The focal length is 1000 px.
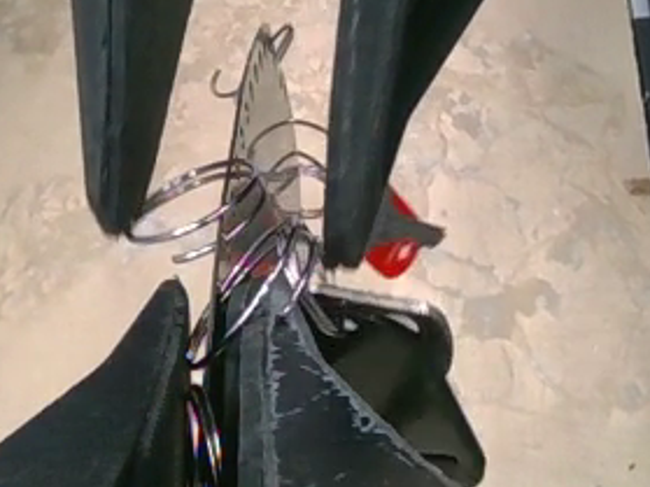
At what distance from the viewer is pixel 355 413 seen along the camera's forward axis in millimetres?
96

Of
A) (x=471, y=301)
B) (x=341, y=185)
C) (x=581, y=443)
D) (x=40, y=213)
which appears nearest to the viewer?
(x=341, y=185)

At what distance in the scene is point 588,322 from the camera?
19.10 inches

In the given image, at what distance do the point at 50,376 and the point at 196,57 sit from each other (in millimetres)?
238

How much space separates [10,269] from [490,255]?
0.900 ft

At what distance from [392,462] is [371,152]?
0.192ft

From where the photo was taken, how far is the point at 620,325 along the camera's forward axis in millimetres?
482

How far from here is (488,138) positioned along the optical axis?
0.56 m

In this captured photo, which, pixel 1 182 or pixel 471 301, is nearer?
pixel 471 301

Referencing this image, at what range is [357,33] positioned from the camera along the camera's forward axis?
13.0cm

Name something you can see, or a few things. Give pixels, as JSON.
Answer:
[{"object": "keyring", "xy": [248, 222]}]

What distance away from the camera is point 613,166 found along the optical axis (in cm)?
53.3

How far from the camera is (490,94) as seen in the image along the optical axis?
0.58 m

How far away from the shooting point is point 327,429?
9.2 cm

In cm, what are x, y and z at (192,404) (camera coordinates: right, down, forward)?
(-1.5, 1.8, 11.8)

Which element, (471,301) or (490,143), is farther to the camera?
(490,143)

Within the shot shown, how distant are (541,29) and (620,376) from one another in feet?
0.76

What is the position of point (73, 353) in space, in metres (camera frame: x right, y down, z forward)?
(-0.134, 0.057, 0.537)
